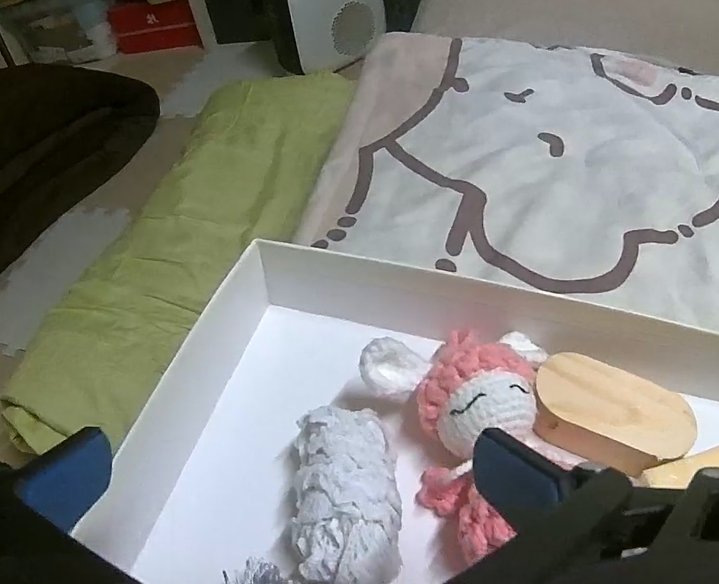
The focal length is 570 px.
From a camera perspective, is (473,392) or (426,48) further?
(426,48)

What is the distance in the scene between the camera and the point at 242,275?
0.298 meters

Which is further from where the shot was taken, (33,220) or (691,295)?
(33,220)

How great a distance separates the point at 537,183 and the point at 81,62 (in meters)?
1.393

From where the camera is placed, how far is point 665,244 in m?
0.361

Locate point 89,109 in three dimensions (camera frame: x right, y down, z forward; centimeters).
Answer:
(-45.6, -31.9, 86.3)

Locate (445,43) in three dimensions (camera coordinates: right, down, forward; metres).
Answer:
(0.094, -0.255, 0.544)

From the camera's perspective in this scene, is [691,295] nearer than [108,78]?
Yes

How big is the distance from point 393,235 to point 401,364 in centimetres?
14.0

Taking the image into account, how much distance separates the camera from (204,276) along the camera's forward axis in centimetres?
57.4

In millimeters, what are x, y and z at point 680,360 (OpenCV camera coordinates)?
(174, 35, 271)

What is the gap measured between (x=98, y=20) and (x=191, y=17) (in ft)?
0.977

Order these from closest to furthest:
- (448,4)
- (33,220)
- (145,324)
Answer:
1. (145,324)
2. (448,4)
3. (33,220)

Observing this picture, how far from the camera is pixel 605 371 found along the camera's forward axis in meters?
0.271

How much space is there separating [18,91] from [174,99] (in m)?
0.342

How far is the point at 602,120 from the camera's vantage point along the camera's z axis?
461 mm

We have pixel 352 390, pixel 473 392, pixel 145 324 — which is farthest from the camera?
pixel 145 324

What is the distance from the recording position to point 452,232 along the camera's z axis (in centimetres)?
37.5

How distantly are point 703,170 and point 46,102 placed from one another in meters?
0.928

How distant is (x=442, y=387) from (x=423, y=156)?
0.793 feet

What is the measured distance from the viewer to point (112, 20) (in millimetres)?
1245

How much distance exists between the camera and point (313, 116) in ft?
2.418

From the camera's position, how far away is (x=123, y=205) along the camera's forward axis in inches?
33.34
